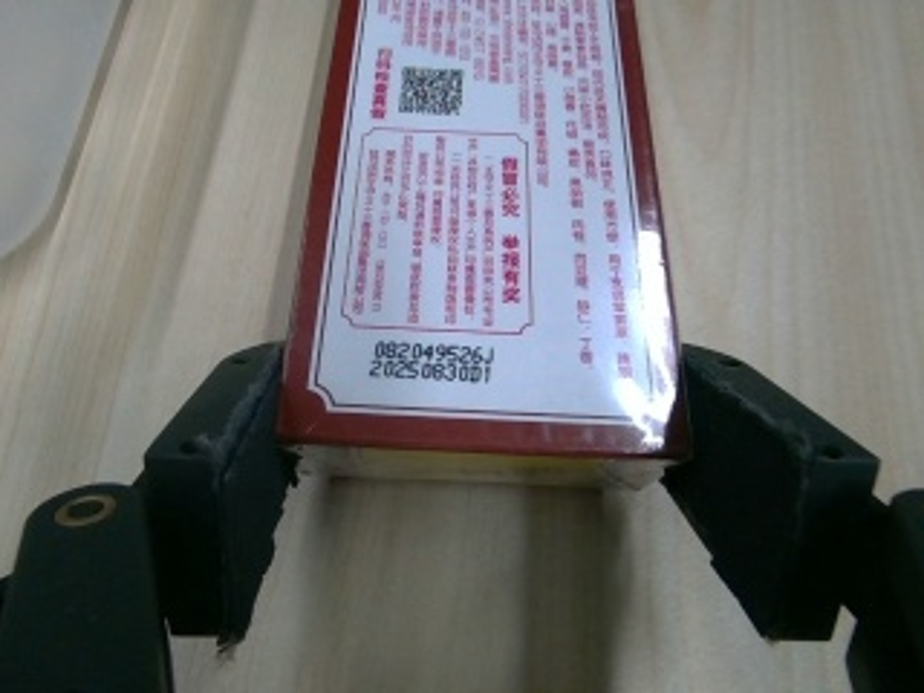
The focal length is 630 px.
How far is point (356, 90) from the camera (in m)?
0.10
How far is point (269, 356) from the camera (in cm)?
8.7
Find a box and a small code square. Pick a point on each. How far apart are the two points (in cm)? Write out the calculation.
Box: pixel (483, 347), depth ≈ 8.3 cm
Small code square: pixel (431, 90), depth ≈ 9.7 cm
Offset across the image ≈ 4.0 cm
Depth offset = 9.7 - 8.3 = 1.4 cm
Distance = √(offset across the image² + depth offset²) = √(4.0² + 1.4²) = 4.2 cm
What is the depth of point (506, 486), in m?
0.12
